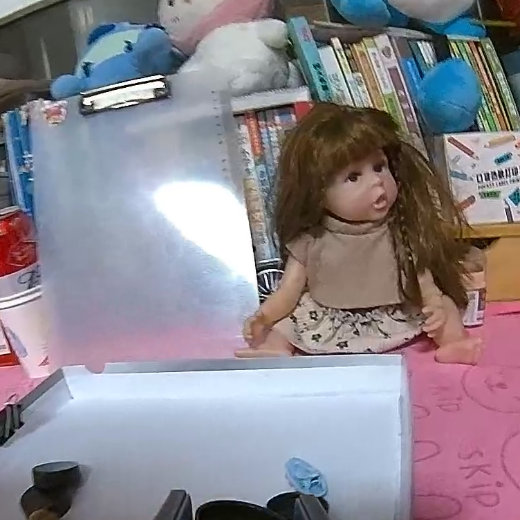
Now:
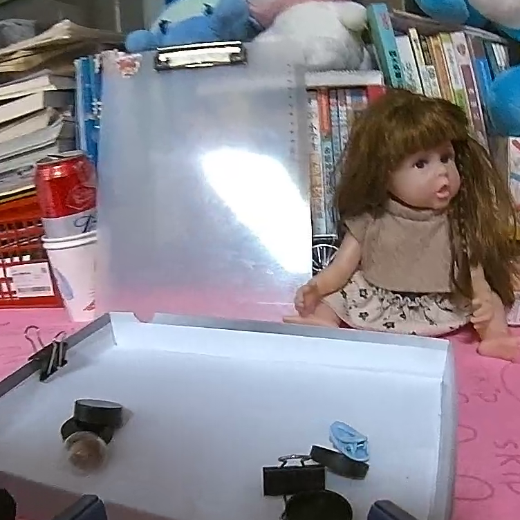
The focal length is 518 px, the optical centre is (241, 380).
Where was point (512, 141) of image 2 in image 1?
[448, 138]
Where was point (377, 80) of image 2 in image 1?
[304, 96]
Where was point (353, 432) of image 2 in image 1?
[307, 467]
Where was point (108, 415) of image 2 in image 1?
[67, 476]
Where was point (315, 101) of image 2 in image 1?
[244, 126]
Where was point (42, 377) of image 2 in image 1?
[1, 442]
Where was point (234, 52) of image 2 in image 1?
[158, 87]
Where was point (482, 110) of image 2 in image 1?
[414, 111]
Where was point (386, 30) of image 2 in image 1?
[308, 43]
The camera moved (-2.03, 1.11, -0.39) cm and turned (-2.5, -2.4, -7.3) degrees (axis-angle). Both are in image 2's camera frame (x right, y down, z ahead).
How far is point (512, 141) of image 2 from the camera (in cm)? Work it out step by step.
Match in image 1: (448, 138)
Lens distortion: too large to triangulate
Depth by eye ≈ 43.7 cm
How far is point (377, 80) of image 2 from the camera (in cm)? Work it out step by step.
Match in image 1: (304, 96)
Lens distortion: too large to triangulate
Depth by eye ≈ 45.6 cm
